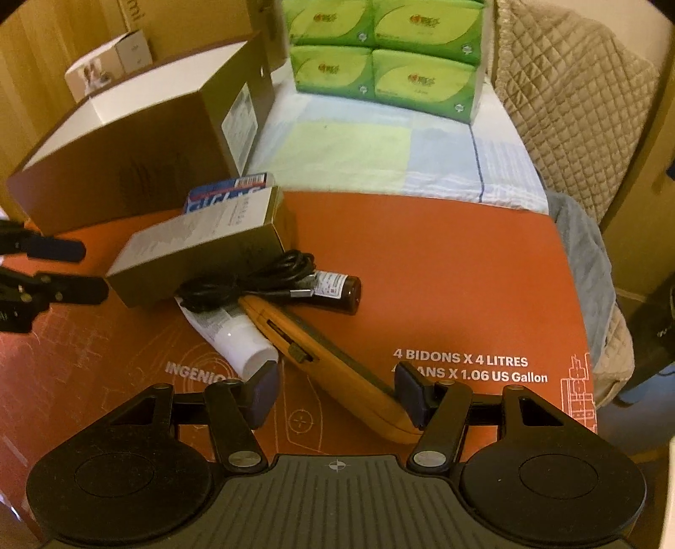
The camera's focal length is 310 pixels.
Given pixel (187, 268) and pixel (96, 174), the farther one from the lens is pixel (96, 174).
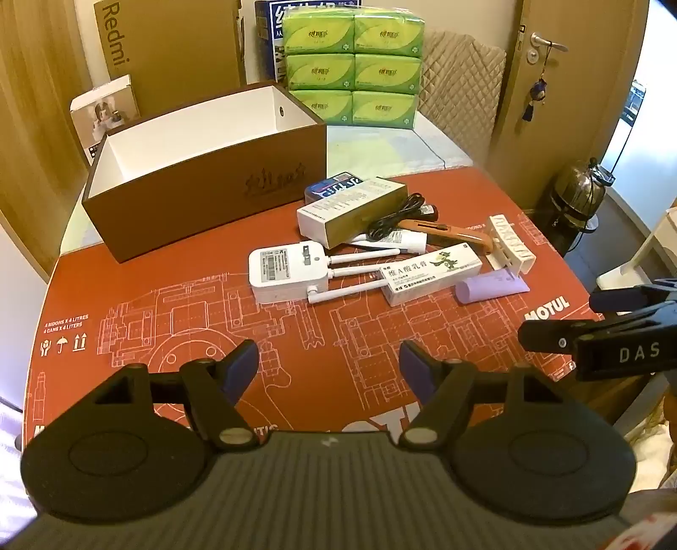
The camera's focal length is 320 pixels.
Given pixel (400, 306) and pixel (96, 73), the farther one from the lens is pixel (96, 73).
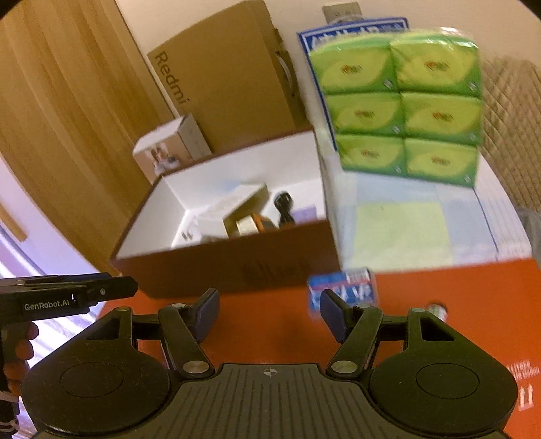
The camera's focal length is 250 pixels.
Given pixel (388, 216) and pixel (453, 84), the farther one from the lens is pixel (388, 216).
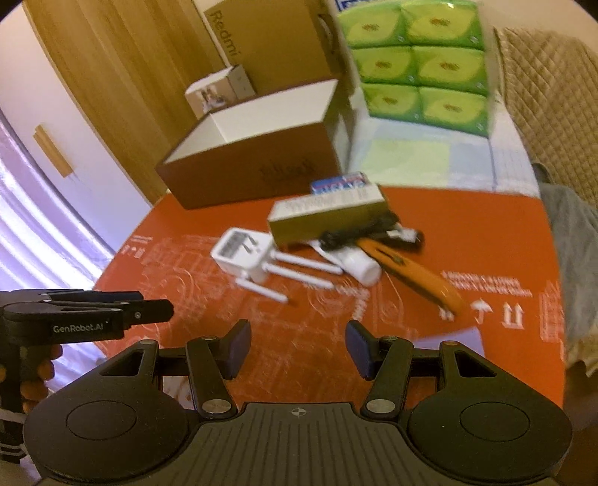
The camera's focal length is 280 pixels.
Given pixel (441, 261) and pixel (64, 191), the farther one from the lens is pixel (64, 191).
